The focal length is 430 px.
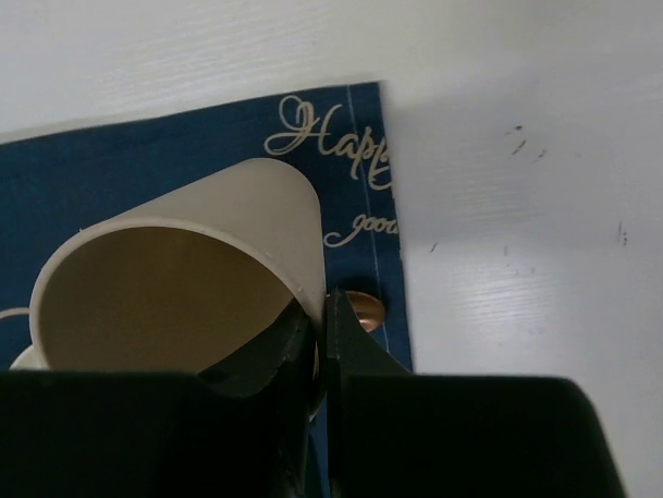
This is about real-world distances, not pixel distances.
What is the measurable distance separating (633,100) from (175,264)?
0.868 feet

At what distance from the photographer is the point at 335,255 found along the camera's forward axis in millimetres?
287

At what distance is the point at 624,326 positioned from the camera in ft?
0.94

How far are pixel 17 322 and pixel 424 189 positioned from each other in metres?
0.32

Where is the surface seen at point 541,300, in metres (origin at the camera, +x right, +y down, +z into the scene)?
(0.142, 0.035, 0.286)

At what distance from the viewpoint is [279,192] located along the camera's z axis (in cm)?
21.1

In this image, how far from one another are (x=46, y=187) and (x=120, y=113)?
0.08 meters

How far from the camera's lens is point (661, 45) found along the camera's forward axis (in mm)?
228

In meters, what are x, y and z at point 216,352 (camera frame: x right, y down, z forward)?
(-0.048, 0.043, 0.181)

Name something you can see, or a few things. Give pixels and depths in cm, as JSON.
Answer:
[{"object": "cup", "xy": [177, 278], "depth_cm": 19.2}]

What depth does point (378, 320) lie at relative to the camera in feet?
0.95

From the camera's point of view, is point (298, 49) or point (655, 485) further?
point (655, 485)

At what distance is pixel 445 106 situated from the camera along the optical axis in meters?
0.25

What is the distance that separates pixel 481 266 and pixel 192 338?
0.624 ft

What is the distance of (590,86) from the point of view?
238 millimetres

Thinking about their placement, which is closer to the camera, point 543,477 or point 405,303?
point 543,477

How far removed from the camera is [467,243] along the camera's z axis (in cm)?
27.8

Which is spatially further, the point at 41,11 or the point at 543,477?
the point at 41,11
